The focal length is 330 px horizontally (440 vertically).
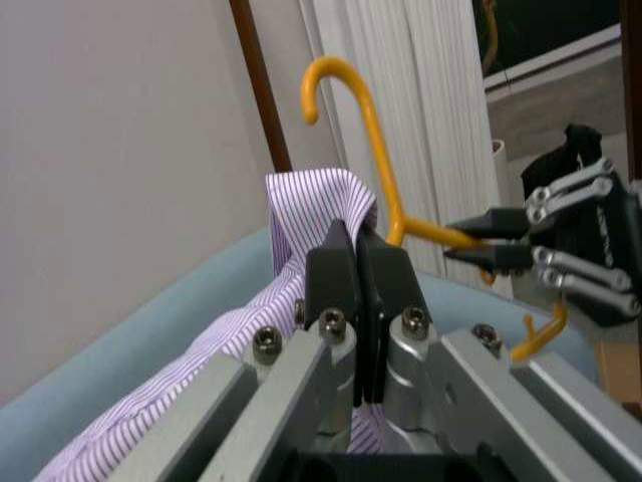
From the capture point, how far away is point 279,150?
0.897 meters

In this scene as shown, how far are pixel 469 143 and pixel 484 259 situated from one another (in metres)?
0.865

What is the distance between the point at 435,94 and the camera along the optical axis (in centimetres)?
99.8

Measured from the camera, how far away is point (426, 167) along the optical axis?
3.607 feet

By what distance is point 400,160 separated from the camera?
1.127m

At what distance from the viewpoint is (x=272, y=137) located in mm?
890

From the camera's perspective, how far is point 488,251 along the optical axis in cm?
25.4

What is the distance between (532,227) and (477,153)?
855mm

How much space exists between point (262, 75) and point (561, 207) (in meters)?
0.769

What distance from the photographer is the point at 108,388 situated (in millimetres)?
524

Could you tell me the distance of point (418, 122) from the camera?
1.055 meters

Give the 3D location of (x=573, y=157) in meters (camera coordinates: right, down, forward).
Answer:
(1.177, -0.293, 1.476)

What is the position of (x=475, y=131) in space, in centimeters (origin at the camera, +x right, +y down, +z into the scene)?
(48.5, -25.5, 98.9)

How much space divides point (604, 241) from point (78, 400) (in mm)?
658

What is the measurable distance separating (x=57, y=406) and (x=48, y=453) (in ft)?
0.156

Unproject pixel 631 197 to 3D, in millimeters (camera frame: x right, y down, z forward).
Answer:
(220, -23, 224)

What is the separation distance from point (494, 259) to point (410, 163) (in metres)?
0.909

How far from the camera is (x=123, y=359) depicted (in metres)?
0.549
